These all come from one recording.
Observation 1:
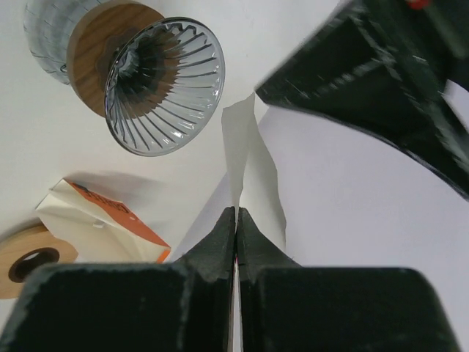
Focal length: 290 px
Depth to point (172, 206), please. It's about 613 millimetres away.
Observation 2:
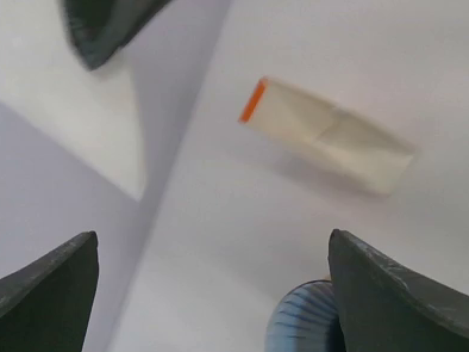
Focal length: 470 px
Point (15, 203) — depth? It's roughly 640 millimetres from the lens.
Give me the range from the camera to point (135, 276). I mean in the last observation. Estimated at 783 millimetres.
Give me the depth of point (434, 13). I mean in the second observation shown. It's 506 millimetres away.
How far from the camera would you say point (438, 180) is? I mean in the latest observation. It's 464 millimetres away.
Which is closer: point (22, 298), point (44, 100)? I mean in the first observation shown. Point (22, 298) is nearer.
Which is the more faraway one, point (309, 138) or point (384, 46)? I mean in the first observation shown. point (309, 138)
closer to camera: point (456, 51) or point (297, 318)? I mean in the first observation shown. Point (297, 318), by the look of it.
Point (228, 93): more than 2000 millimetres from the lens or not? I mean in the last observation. no
